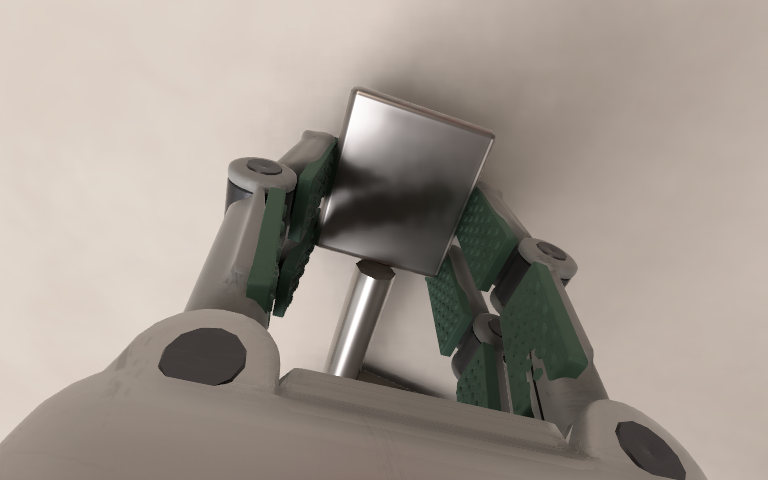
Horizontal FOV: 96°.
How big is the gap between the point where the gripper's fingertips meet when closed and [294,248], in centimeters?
3.5

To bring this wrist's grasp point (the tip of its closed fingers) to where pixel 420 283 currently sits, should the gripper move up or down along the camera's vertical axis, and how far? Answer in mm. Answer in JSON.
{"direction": "down", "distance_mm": 27}

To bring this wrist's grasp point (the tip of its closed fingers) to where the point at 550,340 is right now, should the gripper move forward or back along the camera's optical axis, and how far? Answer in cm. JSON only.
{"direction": "back", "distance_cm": 6.4}

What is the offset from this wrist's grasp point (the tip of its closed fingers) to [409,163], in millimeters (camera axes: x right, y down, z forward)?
(8, -25, -10)

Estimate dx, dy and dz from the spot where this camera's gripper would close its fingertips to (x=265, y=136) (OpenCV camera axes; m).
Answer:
(-0.054, -0.045, 0.026)

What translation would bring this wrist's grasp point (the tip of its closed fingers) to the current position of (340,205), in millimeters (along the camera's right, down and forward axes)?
(-17, -11, -4)

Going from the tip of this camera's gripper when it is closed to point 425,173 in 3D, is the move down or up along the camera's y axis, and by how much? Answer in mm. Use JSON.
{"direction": "up", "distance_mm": 21}

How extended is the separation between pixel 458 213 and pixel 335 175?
47 millimetres

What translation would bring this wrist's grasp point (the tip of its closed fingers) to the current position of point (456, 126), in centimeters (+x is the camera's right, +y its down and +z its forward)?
(2.3, -3.6, -1.4)

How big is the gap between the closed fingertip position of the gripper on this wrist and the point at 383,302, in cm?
2.6

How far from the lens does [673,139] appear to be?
0.154 m

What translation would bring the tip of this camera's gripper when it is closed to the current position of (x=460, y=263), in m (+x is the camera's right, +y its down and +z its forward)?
(0.029, 0.011, 0.007)

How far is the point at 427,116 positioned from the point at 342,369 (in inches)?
4.04

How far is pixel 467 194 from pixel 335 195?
0.047m

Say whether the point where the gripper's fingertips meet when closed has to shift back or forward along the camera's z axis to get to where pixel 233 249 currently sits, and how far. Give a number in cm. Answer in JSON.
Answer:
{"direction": "back", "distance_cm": 7.0}

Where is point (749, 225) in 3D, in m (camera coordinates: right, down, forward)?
(0.186, -0.007, 0.176)

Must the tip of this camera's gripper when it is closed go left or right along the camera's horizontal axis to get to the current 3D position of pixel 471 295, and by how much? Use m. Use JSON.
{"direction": "right", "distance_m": 0.029}

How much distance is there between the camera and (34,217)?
0.577ft

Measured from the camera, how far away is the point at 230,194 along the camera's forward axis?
8.1 cm

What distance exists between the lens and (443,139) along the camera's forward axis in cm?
11.6
